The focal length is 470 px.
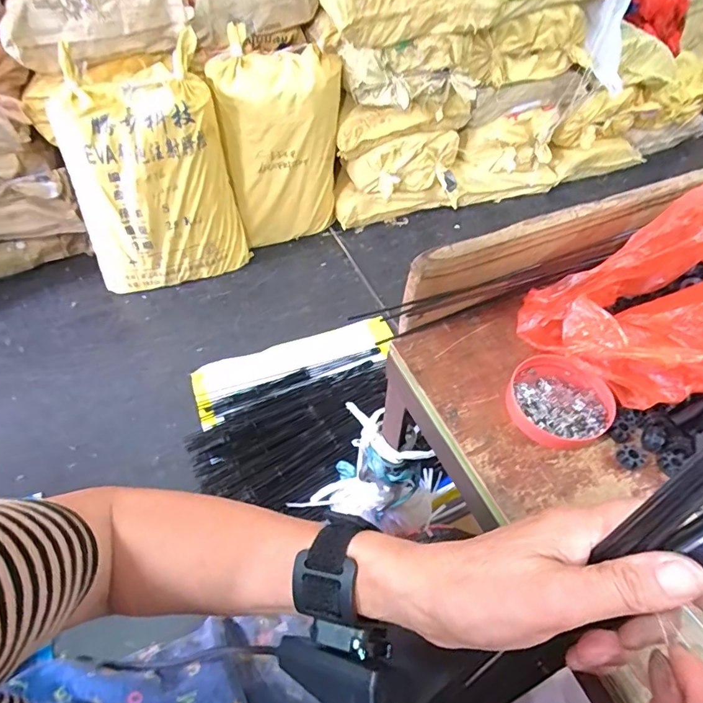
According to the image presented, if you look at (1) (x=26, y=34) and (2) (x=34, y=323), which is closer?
(1) (x=26, y=34)

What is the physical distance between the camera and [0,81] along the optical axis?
1267 mm

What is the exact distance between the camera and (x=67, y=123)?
45.51 inches

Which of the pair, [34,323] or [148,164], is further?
[34,323]

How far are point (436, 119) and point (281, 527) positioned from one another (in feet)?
4.942

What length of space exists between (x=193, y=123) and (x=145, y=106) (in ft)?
0.371

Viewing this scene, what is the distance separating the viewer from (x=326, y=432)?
1146 mm

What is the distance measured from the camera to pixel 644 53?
5.281 feet

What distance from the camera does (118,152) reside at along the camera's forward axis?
1215 mm

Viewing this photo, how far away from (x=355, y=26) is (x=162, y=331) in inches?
39.48

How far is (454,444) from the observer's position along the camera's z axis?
378 millimetres

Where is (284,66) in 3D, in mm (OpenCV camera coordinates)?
(-171, -733, 1217)

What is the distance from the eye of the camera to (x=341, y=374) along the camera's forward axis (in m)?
1.324

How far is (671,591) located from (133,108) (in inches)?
54.16

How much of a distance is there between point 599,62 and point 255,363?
55.44 inches

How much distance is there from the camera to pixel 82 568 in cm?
26.0

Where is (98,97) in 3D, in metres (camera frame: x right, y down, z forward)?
(-0.625, -0.630, 1.175)

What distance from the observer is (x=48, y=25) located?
1174mm

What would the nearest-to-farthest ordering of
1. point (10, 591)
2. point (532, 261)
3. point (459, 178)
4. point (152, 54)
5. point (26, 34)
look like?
point (10, 591) → point (532, 261) → point (26, 34) → point (152, 54) → point (459, 178)

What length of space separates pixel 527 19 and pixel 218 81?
0.872m

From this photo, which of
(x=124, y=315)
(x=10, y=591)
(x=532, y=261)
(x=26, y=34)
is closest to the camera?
(x=10, y=591)

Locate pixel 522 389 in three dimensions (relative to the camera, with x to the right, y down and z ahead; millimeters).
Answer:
(144, 32, 398)

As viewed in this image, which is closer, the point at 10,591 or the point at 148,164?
the point at 10,591
